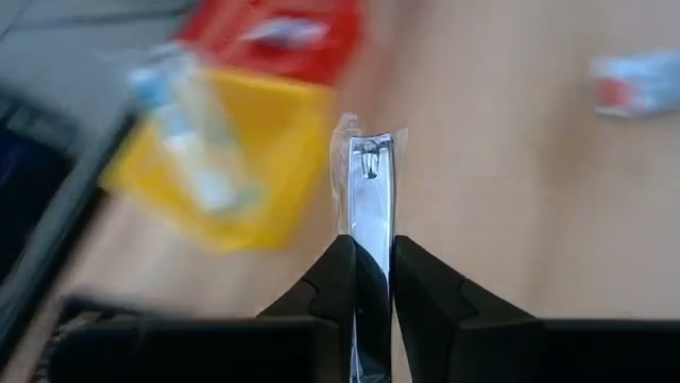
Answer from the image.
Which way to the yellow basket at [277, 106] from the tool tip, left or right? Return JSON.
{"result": "left"}
